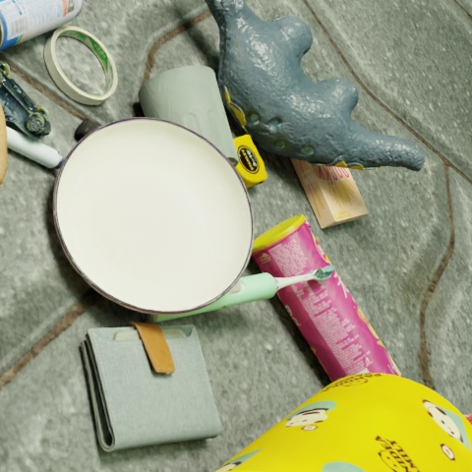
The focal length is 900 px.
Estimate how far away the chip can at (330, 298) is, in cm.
96.3
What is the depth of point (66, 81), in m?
0.908
